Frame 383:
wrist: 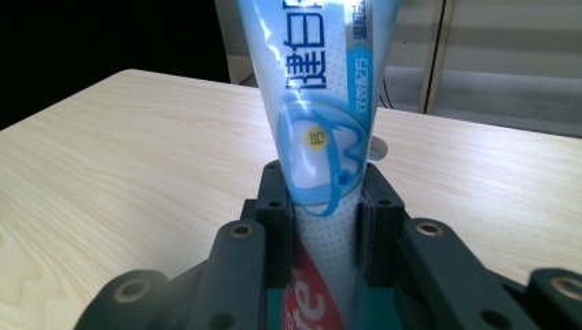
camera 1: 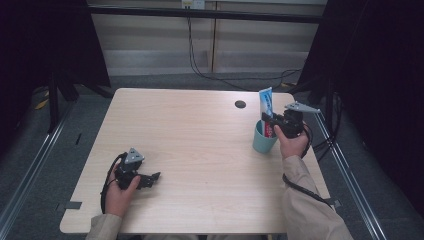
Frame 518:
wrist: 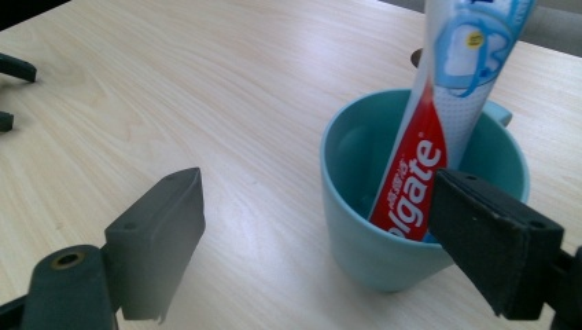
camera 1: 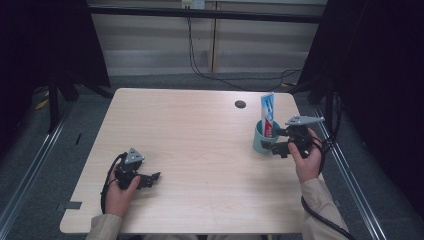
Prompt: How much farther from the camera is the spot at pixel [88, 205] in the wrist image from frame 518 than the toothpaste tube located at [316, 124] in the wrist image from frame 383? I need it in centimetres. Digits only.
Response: 18.0

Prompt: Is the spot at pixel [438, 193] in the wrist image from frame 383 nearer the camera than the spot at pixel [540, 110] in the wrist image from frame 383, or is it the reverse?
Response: spot at pixel [438, 193] in the wrist image from frame 383

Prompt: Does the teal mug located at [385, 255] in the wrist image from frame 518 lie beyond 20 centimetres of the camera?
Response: no

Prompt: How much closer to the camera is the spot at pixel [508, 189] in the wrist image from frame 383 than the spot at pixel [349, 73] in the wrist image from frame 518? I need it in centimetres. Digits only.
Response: 7.4

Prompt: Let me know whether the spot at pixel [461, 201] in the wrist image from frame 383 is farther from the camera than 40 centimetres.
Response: no

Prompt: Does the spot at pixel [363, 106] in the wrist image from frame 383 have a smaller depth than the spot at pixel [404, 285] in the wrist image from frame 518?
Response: yes

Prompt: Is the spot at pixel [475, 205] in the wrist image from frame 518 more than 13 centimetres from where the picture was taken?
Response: no

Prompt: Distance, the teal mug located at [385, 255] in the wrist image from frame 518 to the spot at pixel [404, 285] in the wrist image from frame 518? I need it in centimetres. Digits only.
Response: 5.9

